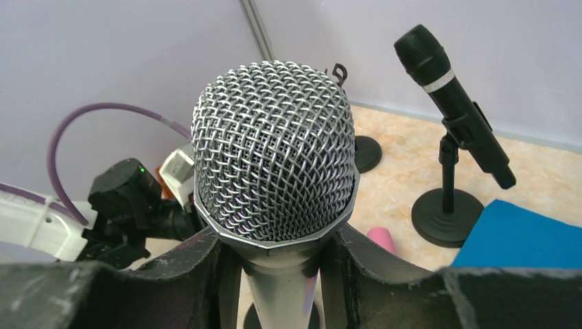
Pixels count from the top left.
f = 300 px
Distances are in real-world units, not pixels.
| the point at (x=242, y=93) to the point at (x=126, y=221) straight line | 36.6 centimeters |
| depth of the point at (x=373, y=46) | 69.0 centimeters |
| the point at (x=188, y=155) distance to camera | 32.9 centimeters |
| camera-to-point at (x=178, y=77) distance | 79.1 centimeters |
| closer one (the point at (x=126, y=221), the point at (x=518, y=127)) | The point at (x=126, y=221) |
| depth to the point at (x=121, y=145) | 74.0 centimeters |
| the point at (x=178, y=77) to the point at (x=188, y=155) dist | 54.7 centimeters |
